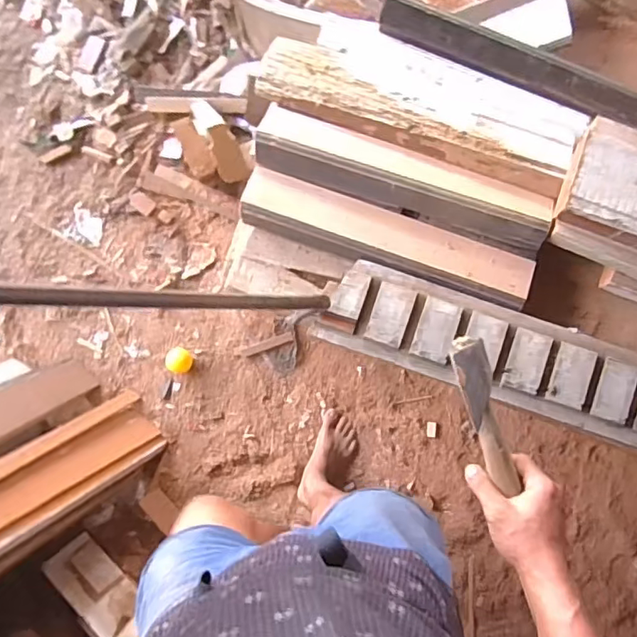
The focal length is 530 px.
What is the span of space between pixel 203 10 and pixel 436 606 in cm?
155.9

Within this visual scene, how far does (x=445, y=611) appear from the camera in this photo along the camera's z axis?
0.495 m

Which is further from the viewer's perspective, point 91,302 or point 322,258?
point 322,258

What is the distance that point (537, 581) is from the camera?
47.0 cm

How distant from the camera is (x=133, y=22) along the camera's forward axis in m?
1.526

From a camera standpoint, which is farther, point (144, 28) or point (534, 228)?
point (144, 28)

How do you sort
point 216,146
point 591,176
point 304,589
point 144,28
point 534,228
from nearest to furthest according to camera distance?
point 304,589 < point 591,176 < point 534,228 < point 216,146 < point 144,28

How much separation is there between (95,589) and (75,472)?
1.334ft

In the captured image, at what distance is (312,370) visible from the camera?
1456 millimetres

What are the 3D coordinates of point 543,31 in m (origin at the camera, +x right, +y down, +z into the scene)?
(0.372, -0.468, 0.890)

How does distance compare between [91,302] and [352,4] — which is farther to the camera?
[352,4]

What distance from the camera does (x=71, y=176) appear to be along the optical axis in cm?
154.9

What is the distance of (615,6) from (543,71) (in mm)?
256

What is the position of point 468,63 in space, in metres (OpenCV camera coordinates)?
(0.241, -0.400, 0.864)

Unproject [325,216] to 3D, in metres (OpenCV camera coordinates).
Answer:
(0.014, -0.148, 0.804)

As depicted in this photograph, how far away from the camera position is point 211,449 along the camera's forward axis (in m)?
1.433

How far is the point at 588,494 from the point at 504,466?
1042 mm

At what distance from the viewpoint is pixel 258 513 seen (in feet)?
4.607

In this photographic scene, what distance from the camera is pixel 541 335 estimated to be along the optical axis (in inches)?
29.27

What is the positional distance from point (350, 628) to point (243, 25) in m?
1.539

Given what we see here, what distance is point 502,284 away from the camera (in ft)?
2.488

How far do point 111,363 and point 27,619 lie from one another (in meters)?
0.650

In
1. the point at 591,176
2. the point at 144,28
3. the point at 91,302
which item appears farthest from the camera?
the point at 144,28
